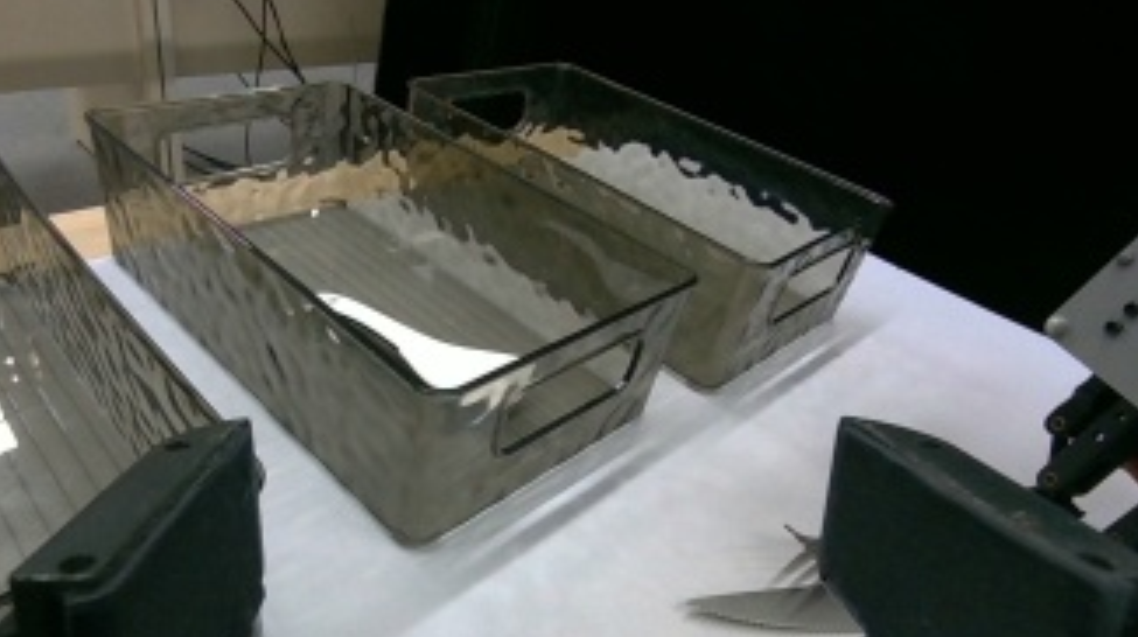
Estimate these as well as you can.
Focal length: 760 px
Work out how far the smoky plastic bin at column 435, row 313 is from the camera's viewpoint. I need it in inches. About 16.0 in.
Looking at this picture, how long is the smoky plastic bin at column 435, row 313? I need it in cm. About 26.8 cm.
